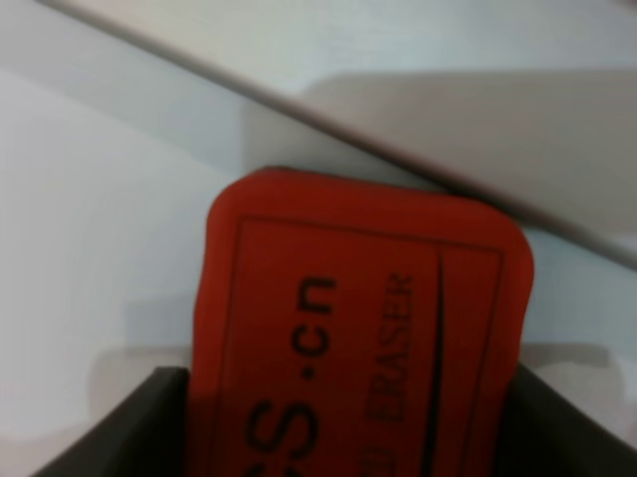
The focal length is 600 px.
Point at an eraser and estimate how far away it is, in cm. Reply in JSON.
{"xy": [358, 329], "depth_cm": 10.2}
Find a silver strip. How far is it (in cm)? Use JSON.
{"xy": [418, 160], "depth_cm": 11.9}
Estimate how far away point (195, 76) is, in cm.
11.7
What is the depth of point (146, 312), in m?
0.13
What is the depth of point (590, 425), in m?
0.09
